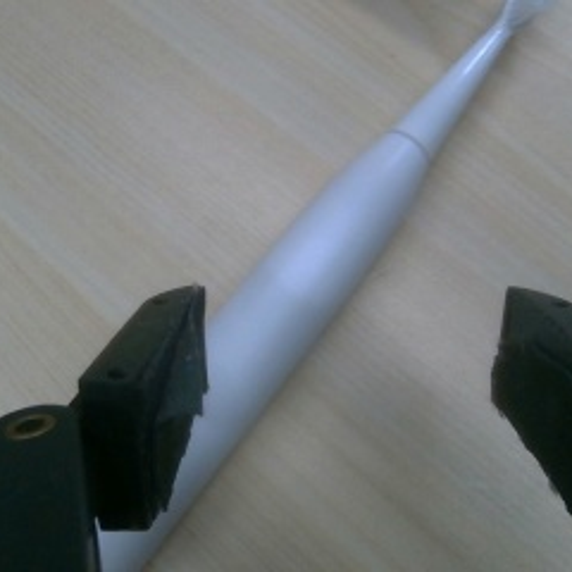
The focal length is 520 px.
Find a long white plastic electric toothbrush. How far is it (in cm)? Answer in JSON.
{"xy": [325, 260], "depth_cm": 14.1}
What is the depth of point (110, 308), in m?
0.16
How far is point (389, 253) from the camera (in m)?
0.16
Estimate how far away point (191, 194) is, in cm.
16.9
